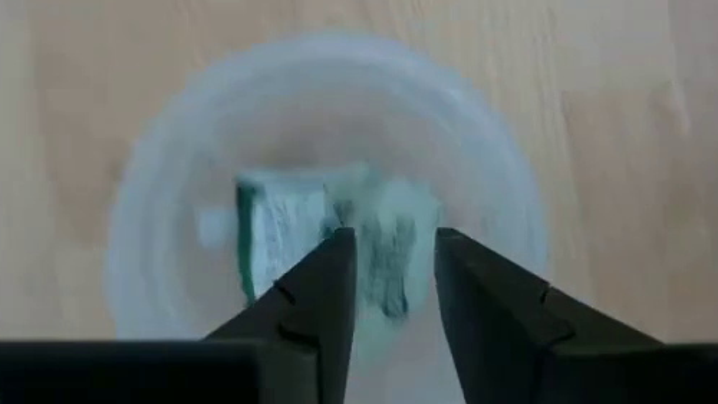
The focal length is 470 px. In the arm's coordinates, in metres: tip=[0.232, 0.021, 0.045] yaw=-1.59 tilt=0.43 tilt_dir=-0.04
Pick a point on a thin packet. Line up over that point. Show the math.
Thin packet: at (382, 265)
Where the gripper would land: (380, 231)
Gap right in the image: about 0.000 m
Gap up in the image: about -0.011 m
Image right, in the arm's axes = (cos(yaw), sin(yaw)) = (cos(-1.59), sin(-1.59)) = (-0.019, -1.000)
Image up, in the arm's axes = (-sin(yaw), cos(yaw)) = (1.000, -0.019)
Move = gap right * image right + gap up * image up = 0.000 * (-0.019, -1.000) + (-0.011) * (1.000, -0.019) = (-0.011, 0.000) m
Goal = tip + move = (0.232, 0.021) + (-0.011, 0.000) = (0.221, 0.021) m
Length of the move = sqrt((-0.011)^2 + 0.000^2) = 0.011 m
Already lined up (within 0.02 m)? 0.011 < 0.02, so yes
